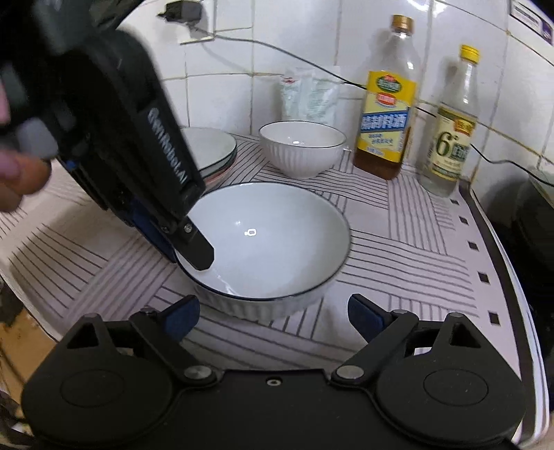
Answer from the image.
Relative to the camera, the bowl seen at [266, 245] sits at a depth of 0.182 meters.
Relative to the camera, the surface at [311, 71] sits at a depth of 0.357 meters.
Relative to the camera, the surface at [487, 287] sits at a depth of 0.198 meters.
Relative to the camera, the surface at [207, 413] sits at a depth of 0.043 meters.
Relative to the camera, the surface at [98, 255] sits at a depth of 0.209 meters.
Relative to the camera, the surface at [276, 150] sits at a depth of 0.304 meters.
